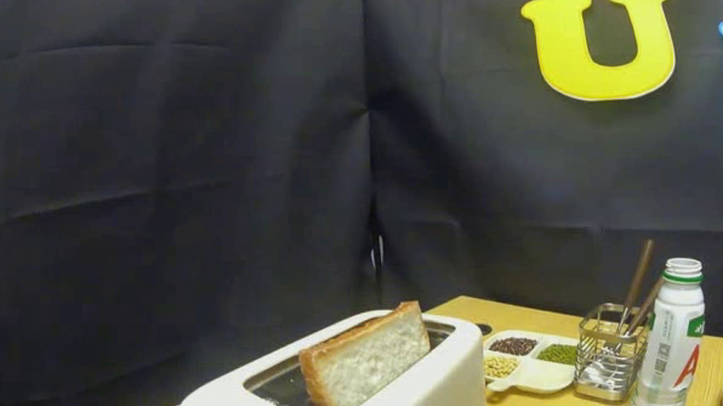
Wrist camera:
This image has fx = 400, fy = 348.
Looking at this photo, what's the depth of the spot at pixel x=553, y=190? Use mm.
736 mm

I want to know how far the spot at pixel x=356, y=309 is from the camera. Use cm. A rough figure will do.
109 cm

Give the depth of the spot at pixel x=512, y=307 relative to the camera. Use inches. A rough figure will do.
30 in

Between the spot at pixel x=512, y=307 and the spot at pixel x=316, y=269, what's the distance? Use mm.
514 mm

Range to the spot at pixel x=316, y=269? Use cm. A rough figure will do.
103 cm

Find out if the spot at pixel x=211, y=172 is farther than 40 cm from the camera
Yes

